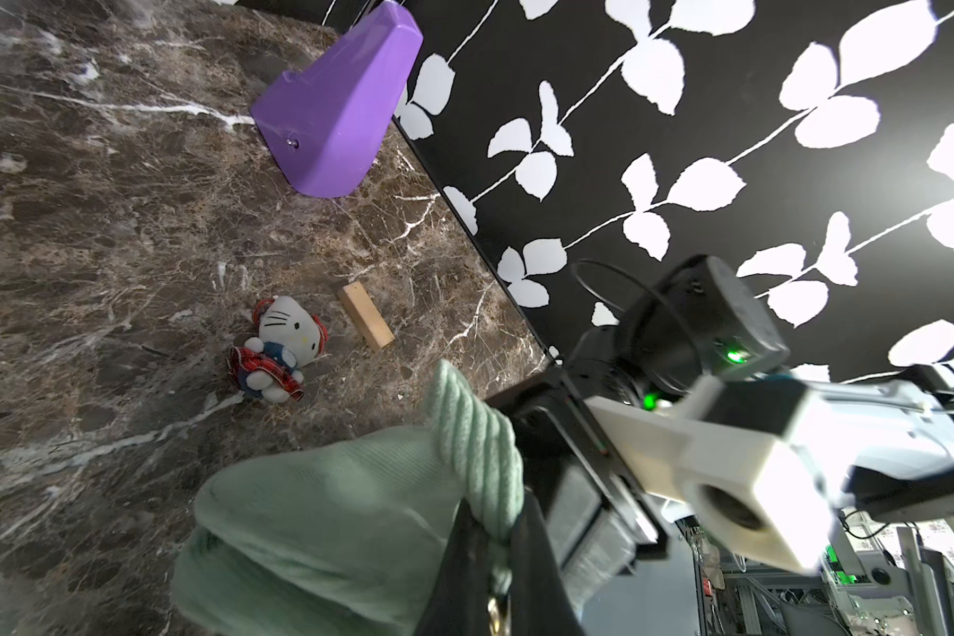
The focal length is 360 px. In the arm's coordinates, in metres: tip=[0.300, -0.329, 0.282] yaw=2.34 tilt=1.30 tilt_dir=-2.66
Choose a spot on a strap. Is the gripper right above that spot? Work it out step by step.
Strap: at (479, 440)
Where the gripper would land: (203, 583)
Gap right in the image ~ -0.020 m (as if seen from straight overhead; perspective puts the point's pixel right of the landing spot)
Gap up in the image ~ 0.008 m
Image right, in the arm's axes = (cos(yaw), sin(yaw)) = (cos(2.34), sin(2.34)) = (-0.696, 0.718)
Image up, in the arm's axes = (-sin(yaw), cos(yaw)) = (-0.718, -0.696)
Move = gap right * image right + gap up * image up = -0.020 * (-0.696, 0.718) + 0.008 * (-0.718, -0.696) = (0.008, -0.020) m
New position = tip + move = (0.300, -0.329) + (0.008, -0.020) = (0.308, -0.349) m
Length of the move = sqrt(0.008**2 + (-0.020)**2) = 0.022 m
Lined up (within 0.02 m)? 0.022 >= 0.02, so no
